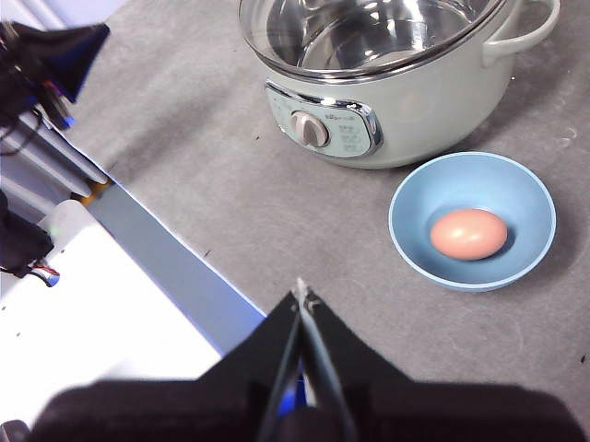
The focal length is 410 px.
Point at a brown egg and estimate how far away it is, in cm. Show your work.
Pixel: (469, 233)
Edge pixels: (468, 209), (468, 260)
Apparent span = 260 − 209 = 51 px
Physical span ≈ 4.2 cm
Distance = focal length × physical span ÷ apparent span = 410 × 4.2 ÷ 51 = 33.8 cm
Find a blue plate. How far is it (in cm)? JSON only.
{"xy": [410, 239], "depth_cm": 35.9}
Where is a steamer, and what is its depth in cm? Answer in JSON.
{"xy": [387, 92], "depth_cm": 32.2}
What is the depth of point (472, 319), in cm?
33.9
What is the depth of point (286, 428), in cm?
6.9
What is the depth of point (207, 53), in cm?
62.1
